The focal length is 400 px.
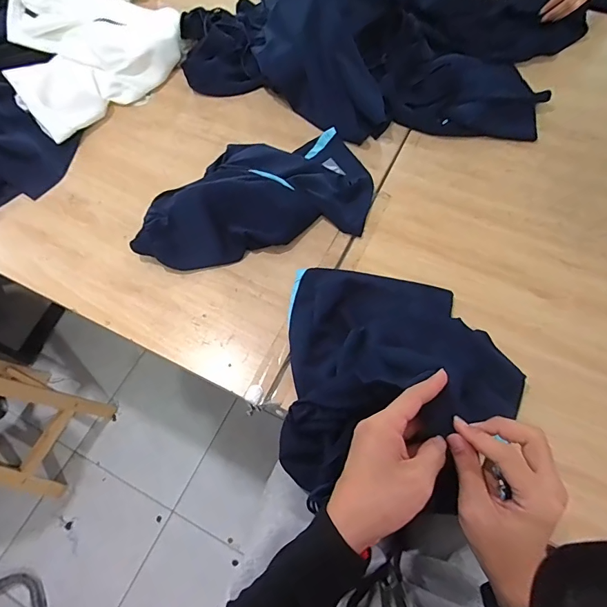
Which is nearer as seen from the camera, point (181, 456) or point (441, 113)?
point (441, 113)

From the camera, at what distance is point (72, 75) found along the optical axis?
895mm

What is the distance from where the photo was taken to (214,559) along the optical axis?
4.054 ft

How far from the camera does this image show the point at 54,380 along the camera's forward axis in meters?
1.513

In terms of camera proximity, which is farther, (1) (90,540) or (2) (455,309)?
(1) (90,540)

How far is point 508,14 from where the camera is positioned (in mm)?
1000

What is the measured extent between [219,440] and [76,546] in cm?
53.0

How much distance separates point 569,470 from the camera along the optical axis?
549mm

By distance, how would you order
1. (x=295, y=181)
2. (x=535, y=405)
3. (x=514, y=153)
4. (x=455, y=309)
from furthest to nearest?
(x=514, y=153)
(x=295, y=181)
(x=455, y=309)
(x=535, y=405)

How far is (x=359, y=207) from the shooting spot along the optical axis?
757mm

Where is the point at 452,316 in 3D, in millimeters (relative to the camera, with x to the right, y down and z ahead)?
(244, 22, 660)

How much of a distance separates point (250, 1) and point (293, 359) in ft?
3.329

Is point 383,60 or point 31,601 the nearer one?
point 383,60

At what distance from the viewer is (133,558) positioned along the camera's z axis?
4.113ft

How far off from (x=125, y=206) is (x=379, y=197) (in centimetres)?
50.2

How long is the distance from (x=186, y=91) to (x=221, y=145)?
0.207m

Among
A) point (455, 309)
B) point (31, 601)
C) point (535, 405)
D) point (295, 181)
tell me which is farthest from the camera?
point (31, 601)

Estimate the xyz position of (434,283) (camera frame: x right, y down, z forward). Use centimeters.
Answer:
(22.8, -3.6, 70.1)

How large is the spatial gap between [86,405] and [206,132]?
96.4 centimetres

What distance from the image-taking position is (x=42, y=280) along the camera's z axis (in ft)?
2.389

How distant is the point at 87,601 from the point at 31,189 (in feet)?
3.935

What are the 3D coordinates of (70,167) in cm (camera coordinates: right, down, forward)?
(-49.8, -29.1, 85.9)

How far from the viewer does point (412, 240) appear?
0.738 meters
